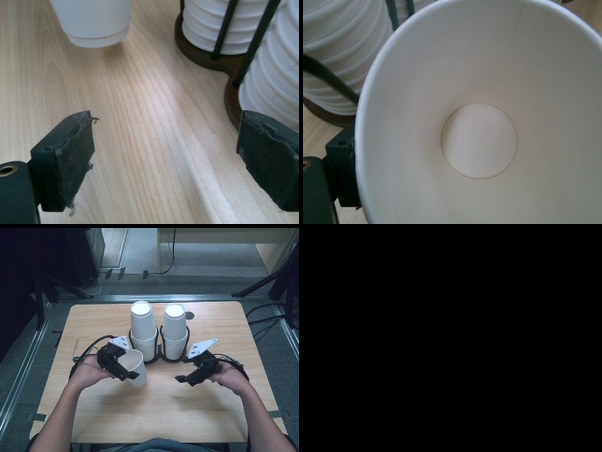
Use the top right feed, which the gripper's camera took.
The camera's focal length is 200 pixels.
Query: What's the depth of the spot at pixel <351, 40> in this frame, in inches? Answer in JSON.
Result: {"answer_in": 4.1}
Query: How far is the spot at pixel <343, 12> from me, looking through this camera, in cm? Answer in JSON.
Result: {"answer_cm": 8.9}
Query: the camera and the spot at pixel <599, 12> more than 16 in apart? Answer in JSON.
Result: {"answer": false}
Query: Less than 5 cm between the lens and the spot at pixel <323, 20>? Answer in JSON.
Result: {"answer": false}
